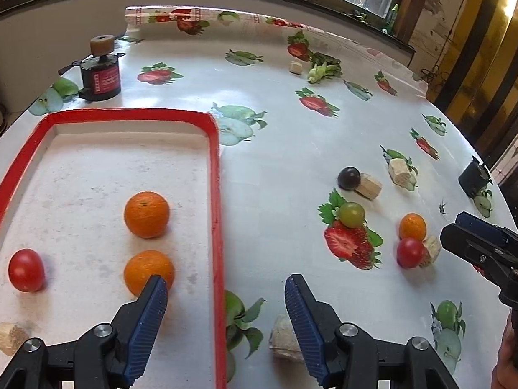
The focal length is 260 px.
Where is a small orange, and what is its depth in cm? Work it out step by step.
Location: (146, 209)
Edge pixels: (138, 236), (153, 192)
Apparent size = √((153 − 138)² + (236 − 192)²) = 46 px
Actual size ≈ 3.5 cm
Depth = focal length × actual size ÷ apparent size = 260 × 3.5 ÷ 46 = 19.8 cm
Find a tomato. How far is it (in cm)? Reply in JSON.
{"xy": [25, 266], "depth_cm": 14.1}
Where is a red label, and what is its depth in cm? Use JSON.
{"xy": [104, 81], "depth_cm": 29.3}
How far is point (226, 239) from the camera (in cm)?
21.3
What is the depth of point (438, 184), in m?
0.329
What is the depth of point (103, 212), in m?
0.207
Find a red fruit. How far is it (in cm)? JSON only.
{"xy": [348, 243], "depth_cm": 23.0}
